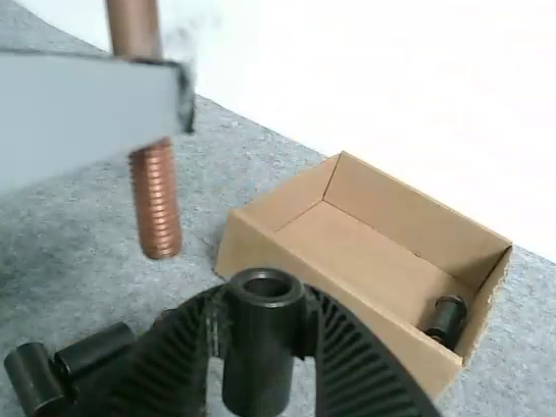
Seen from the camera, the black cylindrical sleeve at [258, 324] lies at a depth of 4.2 inches.
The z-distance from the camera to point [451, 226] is 13.7 inches.
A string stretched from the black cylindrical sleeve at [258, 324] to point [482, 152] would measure 14.7 inches.
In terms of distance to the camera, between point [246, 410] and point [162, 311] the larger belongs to point [162, 311].
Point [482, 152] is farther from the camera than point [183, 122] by 12.7 inches.
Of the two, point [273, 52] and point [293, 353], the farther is point [273, 52].
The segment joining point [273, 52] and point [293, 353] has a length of 16.2 inches.
